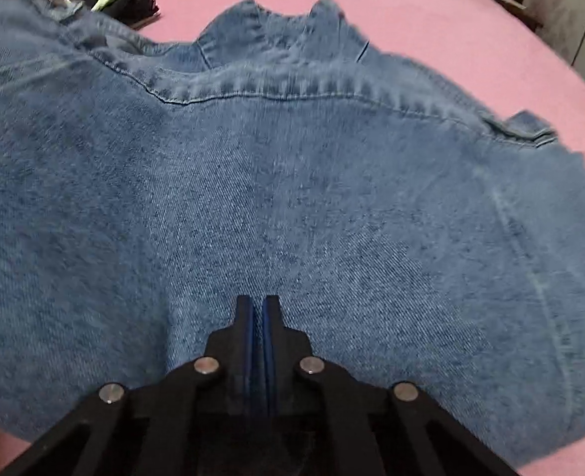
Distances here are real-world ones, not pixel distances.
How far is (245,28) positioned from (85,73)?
0.530 ft

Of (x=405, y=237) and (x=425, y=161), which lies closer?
(x=405, y=237)

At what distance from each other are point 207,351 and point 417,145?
0.16 metres

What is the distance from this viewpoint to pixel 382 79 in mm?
202

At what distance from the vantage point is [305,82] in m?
0.18

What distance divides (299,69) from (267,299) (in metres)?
0.16

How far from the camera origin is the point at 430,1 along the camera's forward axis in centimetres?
42.4

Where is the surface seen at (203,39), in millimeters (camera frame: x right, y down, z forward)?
(-75, -178, 222)

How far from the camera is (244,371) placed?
0.259 ft

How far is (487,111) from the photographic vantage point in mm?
212

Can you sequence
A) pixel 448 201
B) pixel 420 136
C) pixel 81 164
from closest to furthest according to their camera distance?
pixel 81 164
pixel 448 201
pixel 420 136

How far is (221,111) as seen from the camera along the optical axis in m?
0.17

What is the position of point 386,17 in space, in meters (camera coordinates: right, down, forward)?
(0.142, -0.302, 0.330)

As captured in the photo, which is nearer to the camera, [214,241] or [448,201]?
[214,241]

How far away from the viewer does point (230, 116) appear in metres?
0.17

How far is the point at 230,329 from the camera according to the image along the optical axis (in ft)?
0.31

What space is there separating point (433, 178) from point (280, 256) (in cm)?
9.9

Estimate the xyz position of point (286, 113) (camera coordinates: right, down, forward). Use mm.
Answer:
(-3, -74, 172)

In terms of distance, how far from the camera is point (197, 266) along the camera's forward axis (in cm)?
12.4

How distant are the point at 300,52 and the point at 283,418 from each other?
0.25 m

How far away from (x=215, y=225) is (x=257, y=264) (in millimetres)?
27

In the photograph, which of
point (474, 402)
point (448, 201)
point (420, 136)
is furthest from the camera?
point (420, 136)

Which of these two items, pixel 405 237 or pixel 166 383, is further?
pixel 405 237
